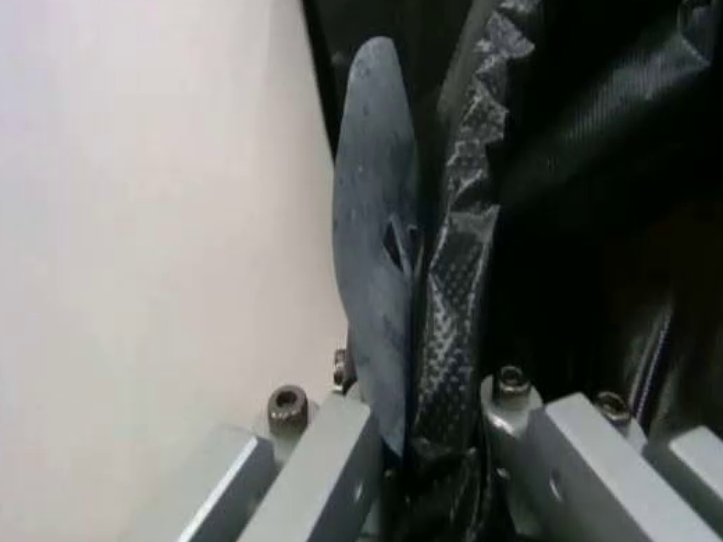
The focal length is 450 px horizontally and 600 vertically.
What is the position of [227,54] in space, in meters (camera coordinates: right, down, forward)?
(-0.105, -0.127, 0.356)

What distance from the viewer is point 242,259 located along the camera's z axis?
41.8 centimetres

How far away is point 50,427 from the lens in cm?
38.7

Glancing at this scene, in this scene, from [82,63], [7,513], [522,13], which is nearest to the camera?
[522,13]

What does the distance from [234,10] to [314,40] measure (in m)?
0.066

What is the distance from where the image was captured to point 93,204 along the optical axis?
13.70 inches

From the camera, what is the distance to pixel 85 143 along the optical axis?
332 mm

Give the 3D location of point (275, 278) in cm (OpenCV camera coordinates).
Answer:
(-8.3, 0.6, 44.0)

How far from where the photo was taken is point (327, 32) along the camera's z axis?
1.151ft

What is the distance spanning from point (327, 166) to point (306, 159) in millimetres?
22

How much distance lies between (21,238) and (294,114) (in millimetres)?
217

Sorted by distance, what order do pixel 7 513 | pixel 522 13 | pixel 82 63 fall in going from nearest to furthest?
1. pixel 522 13
2. pixel 82 63
3. pixel 7 513

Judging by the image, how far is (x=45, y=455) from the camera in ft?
1.287

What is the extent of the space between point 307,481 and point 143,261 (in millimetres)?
353

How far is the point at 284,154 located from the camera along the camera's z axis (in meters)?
0.405

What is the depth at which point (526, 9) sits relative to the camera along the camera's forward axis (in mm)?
107

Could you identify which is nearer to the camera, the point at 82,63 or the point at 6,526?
the point at 82,63

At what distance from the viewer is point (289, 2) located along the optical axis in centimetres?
36.6

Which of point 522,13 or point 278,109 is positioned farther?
point 278,109

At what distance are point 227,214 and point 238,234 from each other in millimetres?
17

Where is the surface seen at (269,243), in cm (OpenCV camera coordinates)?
(-8.6, -1.9, 42.5)

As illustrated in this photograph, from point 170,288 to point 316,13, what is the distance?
0.698ft

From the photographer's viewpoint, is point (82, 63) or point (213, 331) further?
point (213, 331)
